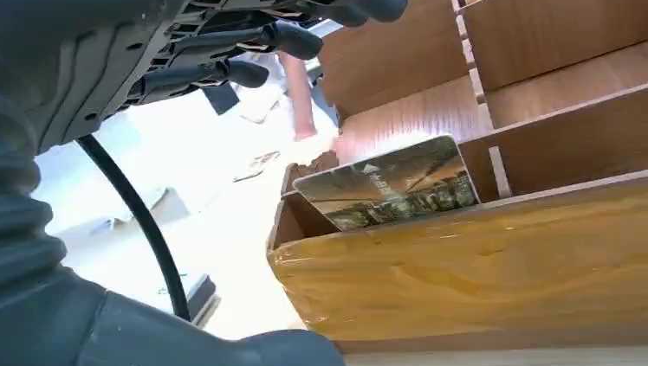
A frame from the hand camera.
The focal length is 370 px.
Please give distance of the spot at (225, 331) from the spot at (255, 325). Use cm. About 2 cm, straight-line.
How far from the camera would you say the spot at (255, 325) is in cm? Approximately 23 cm.
Is the spot at (328, 43) in excess of 10 cm from the lens? yes
Compute the depth difference, the spot at (260, 98) minus the spot at (401, 139). Use cm. Roughly 54 cm farther from the camera.
How far from the camera would you say the spot at (225, 331) is in cm? Depth: 24 cm.
How far is the spot at (401, 139) away from the spot at (260, 98) in cm? Close to 59 cm.
